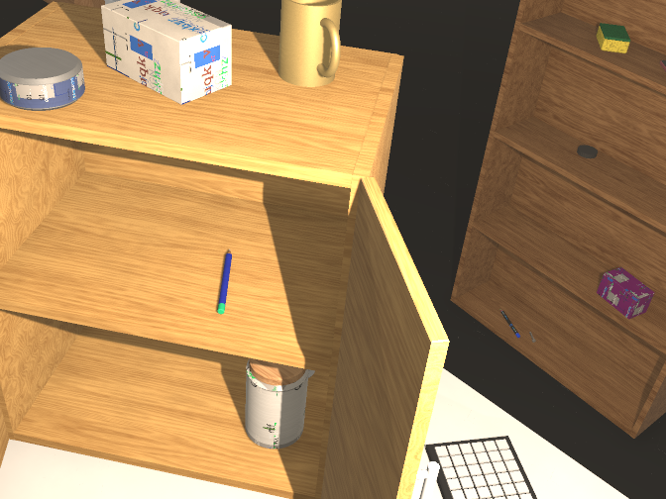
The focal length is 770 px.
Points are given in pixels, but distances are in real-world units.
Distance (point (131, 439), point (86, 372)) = 15.3 centimetres.
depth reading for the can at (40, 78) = 76.1 centimetres.
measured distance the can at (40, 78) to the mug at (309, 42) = 28.2 centimetres.
